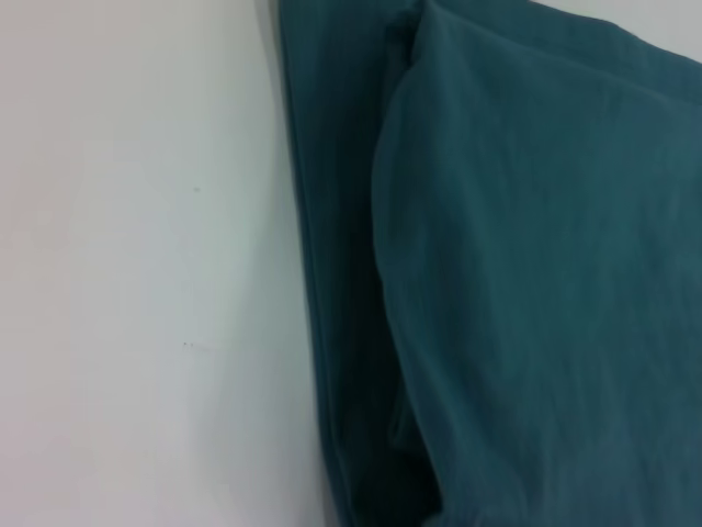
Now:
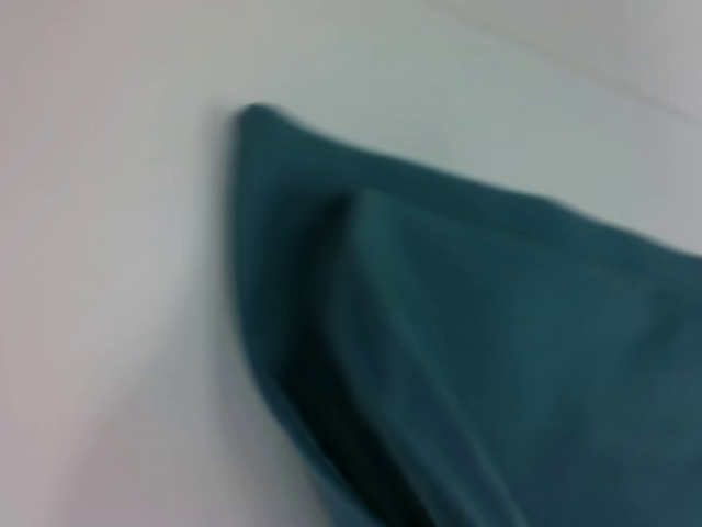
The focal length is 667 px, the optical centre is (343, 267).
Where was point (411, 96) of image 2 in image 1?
out of view
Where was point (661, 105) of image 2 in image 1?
out of view
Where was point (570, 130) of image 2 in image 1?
out of view
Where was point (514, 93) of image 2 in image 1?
out of view
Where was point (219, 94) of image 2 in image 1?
out of view
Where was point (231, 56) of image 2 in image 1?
out of view
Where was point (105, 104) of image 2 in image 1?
out of view
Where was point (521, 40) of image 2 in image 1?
out of view
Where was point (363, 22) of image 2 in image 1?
out of view
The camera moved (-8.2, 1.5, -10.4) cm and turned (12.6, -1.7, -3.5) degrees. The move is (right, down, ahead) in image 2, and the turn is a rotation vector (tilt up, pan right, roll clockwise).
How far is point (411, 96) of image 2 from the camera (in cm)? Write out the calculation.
In image 1: out of view, so can't triangulate
Depth by eye: about 34.9 cm
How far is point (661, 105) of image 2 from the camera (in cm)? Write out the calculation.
In image 1: out of view, so can't triangulate
Depth by eye: about 48.9 cm
